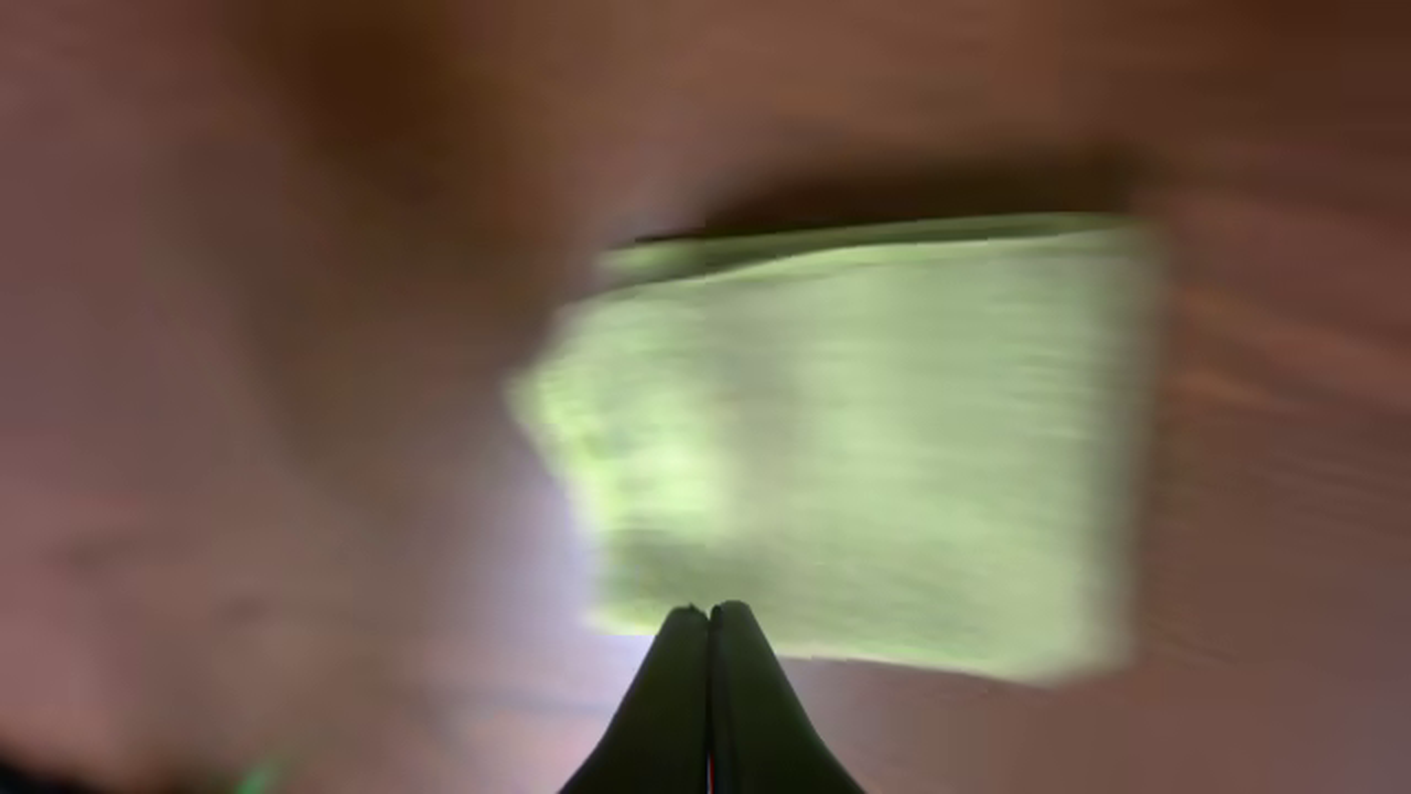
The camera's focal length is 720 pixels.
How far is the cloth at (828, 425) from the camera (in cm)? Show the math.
Actual size ≈ 19.7 cm
Opposite edges: (526, 396), (1134, 456)
Size in pixels = √((1134 - 526)² + (456 - 396)²) = 611 px
Depth = focal length × actual size / size in pixels = 720 × 19.7 / 611 = 23.2 cm
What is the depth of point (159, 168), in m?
0.268
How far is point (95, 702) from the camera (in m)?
0.382
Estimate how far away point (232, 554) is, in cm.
32.1
